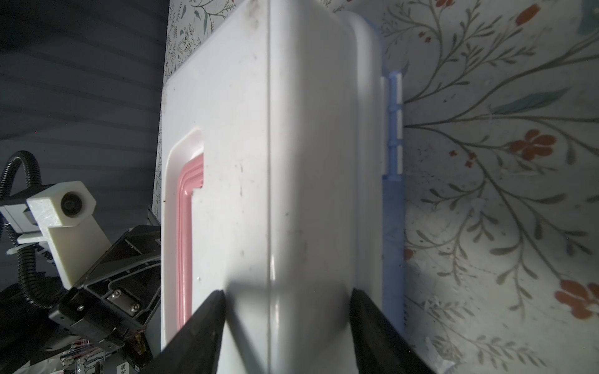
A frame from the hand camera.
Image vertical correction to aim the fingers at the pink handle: up
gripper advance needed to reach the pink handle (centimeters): 5.3
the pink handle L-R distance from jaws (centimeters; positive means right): -5.6
